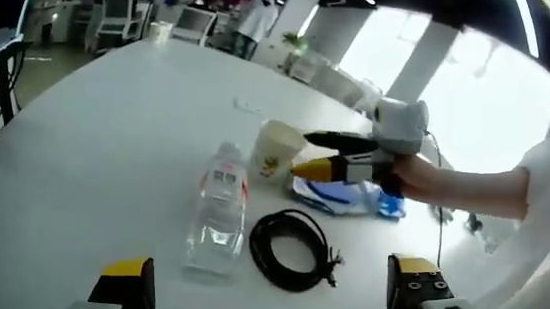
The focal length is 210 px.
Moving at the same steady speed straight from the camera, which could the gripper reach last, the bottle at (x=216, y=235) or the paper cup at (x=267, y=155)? the paper cup
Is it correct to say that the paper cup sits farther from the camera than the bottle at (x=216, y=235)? yes
